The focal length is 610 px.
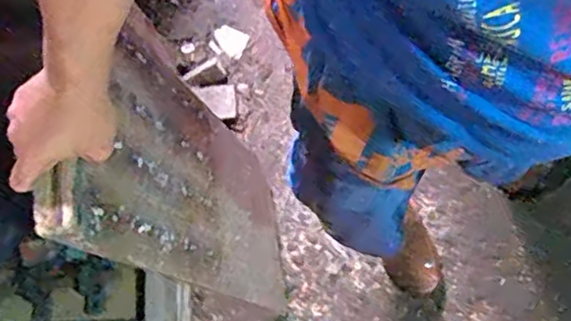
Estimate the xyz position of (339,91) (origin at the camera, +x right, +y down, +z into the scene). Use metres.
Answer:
(0.047, -0.059, 0.522)

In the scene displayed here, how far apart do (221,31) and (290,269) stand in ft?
1.999

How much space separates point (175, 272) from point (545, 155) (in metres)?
0.525

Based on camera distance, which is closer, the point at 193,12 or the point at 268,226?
the point at 268,226

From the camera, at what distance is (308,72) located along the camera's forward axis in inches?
21.18

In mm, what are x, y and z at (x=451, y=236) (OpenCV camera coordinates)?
(367, 168, 1324)

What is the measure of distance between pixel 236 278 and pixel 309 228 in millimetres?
195

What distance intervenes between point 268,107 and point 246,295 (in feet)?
1.444

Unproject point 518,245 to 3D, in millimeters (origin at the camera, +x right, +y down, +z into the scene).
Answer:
(516, 187, 1315)

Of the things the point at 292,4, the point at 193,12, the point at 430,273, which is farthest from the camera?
the point at 193,12

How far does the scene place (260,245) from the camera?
4.363ft

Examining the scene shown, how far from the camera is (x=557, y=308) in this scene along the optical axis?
50.40 inches

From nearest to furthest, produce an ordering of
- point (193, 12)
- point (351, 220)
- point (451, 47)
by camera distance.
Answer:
1. point (451, 47)
2. point (351, 220)
3. point (193, 12)

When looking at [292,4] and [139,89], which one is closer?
[292,4]

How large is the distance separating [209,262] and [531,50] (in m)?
0.685

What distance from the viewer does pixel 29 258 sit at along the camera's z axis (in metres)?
1.392

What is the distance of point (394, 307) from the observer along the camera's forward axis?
129.4 cm

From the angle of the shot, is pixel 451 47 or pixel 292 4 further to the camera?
pixel 292 4

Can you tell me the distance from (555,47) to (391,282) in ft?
3.459

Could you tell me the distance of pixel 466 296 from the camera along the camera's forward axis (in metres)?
1.294

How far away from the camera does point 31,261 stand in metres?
1.389

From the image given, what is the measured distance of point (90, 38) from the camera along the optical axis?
0.511m

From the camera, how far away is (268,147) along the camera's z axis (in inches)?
55.90
